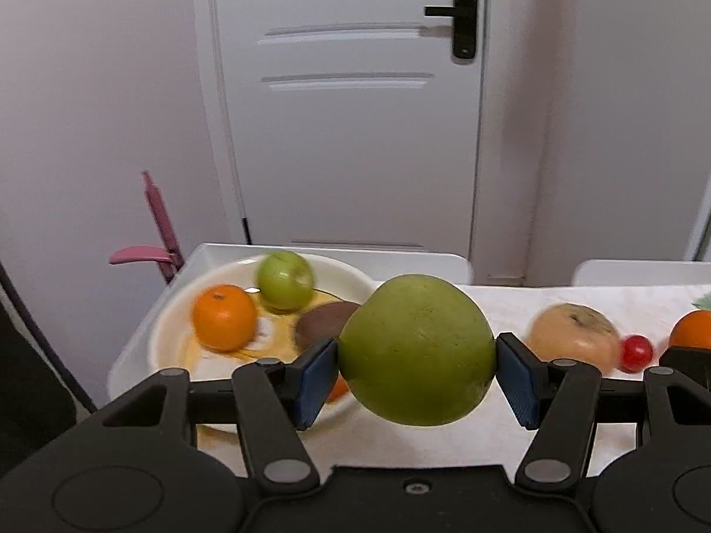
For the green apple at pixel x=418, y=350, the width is 5 centimeters.
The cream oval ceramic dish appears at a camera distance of 32 centimeters.
